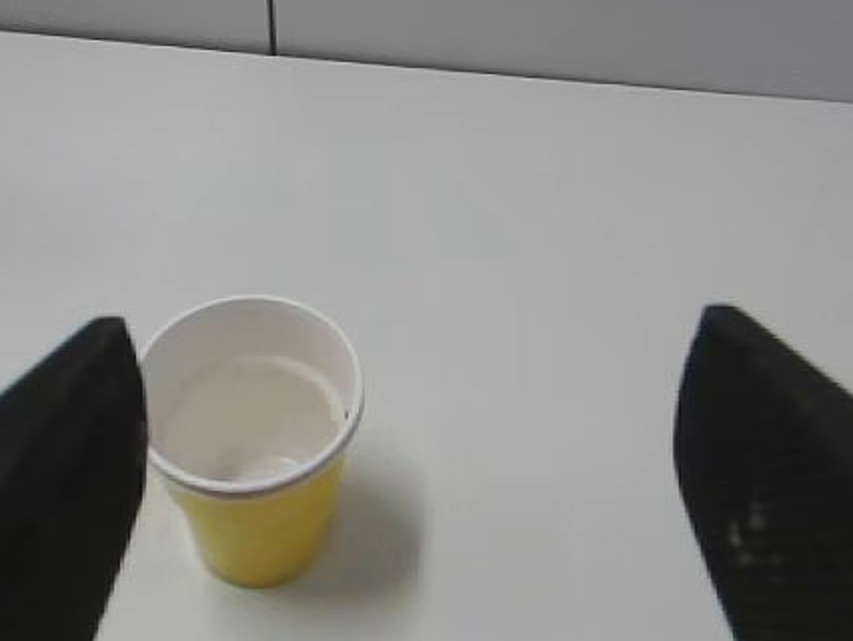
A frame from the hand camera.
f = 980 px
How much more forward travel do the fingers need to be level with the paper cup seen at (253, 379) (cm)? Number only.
18.6
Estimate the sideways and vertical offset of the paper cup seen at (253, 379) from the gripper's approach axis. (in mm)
left 55 / down 128
